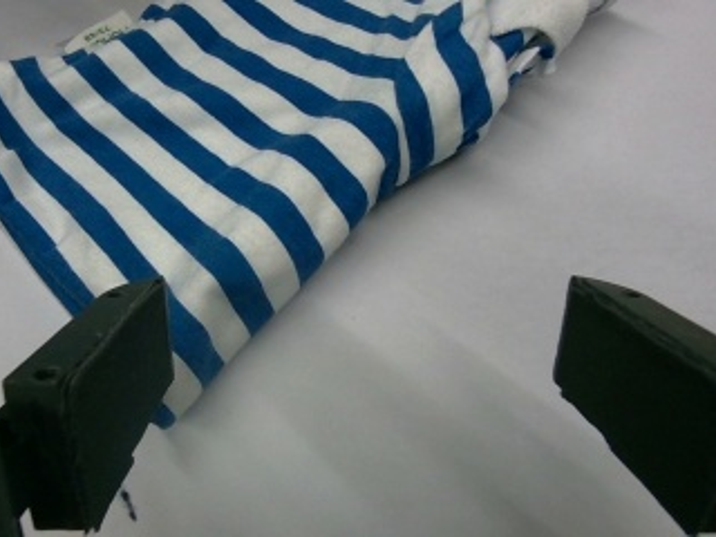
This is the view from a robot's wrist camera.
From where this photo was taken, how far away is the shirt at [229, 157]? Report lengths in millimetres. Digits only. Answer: 151
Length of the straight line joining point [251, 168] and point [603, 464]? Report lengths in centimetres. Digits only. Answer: 11.8
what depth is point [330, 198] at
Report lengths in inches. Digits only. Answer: 5.1
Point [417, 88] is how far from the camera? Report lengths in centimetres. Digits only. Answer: 13.8
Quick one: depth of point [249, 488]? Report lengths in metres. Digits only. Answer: 0.114
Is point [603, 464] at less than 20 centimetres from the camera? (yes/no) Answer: Yes.
